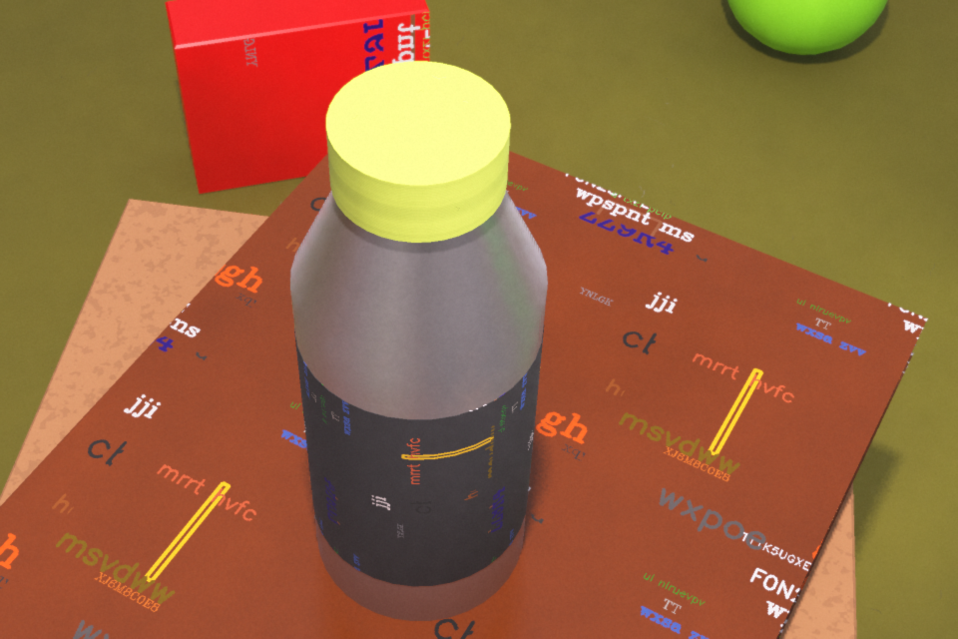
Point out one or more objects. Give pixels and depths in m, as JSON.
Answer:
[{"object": "box", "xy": [277, 77], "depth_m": 0.518}]

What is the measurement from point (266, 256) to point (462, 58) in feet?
0.806

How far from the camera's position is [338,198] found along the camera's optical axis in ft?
0.787

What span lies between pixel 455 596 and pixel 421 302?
0.298ft

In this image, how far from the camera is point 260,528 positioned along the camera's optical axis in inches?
12.98

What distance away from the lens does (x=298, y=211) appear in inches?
15.56

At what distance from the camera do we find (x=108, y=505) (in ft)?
1.091

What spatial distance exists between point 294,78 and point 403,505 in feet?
0.897

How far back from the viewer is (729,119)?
58.6cm

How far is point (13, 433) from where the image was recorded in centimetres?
47.7

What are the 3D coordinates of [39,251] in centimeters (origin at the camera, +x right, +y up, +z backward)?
(-16.0, 2.5, -53.0)

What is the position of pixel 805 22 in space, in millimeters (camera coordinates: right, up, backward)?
(130, 118, -578)

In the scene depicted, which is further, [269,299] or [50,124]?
[50,124]

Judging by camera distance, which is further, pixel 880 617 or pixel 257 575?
pixel 880 617

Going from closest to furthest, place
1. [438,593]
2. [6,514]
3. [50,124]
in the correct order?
[438,593] → [6,514] → [50,124]

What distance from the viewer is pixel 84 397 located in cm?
37.1

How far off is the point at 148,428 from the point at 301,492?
4.2cm

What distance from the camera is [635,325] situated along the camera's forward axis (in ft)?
1.220
